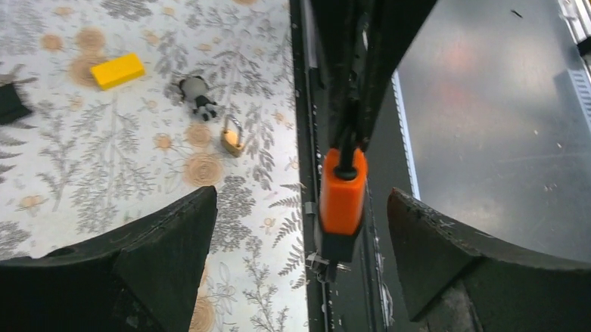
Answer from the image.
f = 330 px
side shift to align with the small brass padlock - Left: 7.8 cm
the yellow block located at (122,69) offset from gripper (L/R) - Left: 20.1 cm
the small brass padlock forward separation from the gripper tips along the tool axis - 15.9 cm
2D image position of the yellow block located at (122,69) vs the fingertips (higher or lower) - Higher
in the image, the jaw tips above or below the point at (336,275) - Above
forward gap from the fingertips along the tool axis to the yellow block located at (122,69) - 22.3 cm
